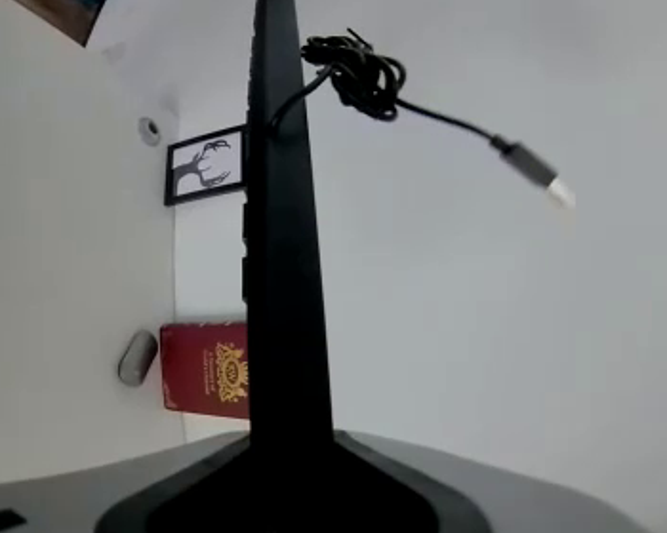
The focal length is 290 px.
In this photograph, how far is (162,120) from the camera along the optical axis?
0.571 meters

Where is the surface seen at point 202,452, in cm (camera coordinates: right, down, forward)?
(-4.2, 6.0, 7.6)

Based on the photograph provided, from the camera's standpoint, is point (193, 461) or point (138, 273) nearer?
point (193, 461)

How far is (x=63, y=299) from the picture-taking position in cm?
31.6

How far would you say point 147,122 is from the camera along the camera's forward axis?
521 millimetres

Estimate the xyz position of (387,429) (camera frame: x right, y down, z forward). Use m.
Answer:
(0.096, 0.271, 0.438)

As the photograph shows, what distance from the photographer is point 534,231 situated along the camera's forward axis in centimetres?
42.8

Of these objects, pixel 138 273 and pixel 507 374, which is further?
pixel 138 273

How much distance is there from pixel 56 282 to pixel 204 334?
26.2 cm

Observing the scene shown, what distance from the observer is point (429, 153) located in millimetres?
483

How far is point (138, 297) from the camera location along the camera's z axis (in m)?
0.463

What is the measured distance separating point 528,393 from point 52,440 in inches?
28.43

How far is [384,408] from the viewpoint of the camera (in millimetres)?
444

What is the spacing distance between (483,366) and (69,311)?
64.4cm

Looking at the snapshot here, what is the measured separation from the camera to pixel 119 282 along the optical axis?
0.423 m

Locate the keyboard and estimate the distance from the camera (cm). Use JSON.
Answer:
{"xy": [286, 254], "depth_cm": 10.2}

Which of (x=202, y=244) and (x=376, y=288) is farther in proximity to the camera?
(x=202, y=244)

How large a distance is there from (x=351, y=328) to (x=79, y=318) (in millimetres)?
440
